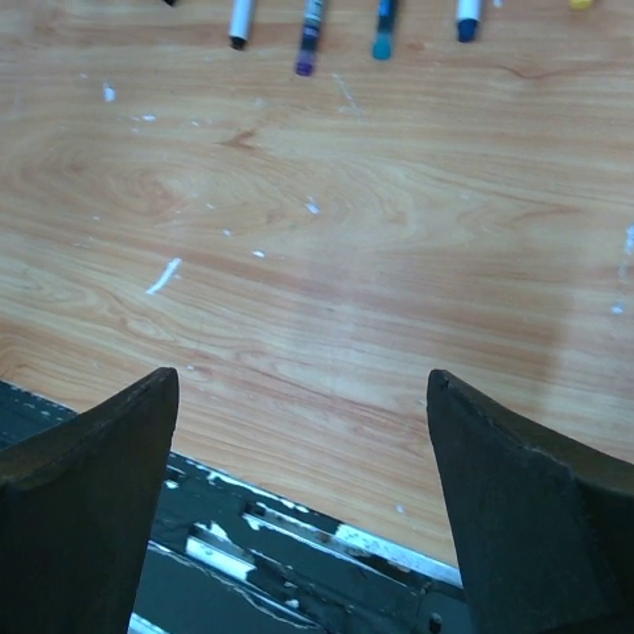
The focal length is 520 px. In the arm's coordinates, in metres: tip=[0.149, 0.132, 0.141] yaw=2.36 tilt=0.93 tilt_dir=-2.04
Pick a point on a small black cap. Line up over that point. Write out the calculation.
Small black cap: at (469, 25)
Spot straight below the gripper: (391, 349)
Gap right in the picture ≈ 0.042 m
Gap up in the picture ≈ 0.160 m
Picture right, in the arm's axes = (cos(yaw), sin(yaw)) = (cos(2.36), sin(2.36)) = (-0.710, 0.704)
Picture up, in the arm's axes = (-sin(yaw), cos(yaw)) = (-0.704, -0.710)
Move = gap right × picture right + gap up × picture up = 0.042 × (-0.710, 0.704) + 0.160 × (-0.704, -0.710) = (-0.142, -0.084) m
Target = tip + move = (0.149, 0.132) + (-0.142, -0.084) = (0.007, 0.048) m
Length of the move = √((-0.142)² + (-0.084)²) = 0.165 m
Already lined up (within 0.02 m)? 0.165 ≥ 0.02, so no
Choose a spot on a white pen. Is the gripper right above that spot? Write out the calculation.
White pen: at (237, 25)
Spot straight below the gripper: (391, 349)
Gap right in the picture ≈ -0.090 m
Gap up in the picture ≈ 0.190 m
Picture right, in the arm's axes = (cos(yaw), sin(yaw)) = (cos(2.36), sin(2.36)) = (-0.710, 0.704)
Picture up, in the arm's axes = (-sin(yaw), cos(yaw)) = (-0.704, -0.710)
Move = gap right × picture right + gap up × picture up = -0.090 × (-0.710, 0.704) + 0.190 × (-0.704, -0.710) = (-0.070, -0.198) m
Target = tip + move = (0.149, 0.132) + (-0.070, -0.198) = (0.079, -0.066) m
Length of the move = √((-0.070)² + (-0.198)²) = 0.210 m
Lined up (within 0.02 m)? 0.210 ≥ 0.02, so no
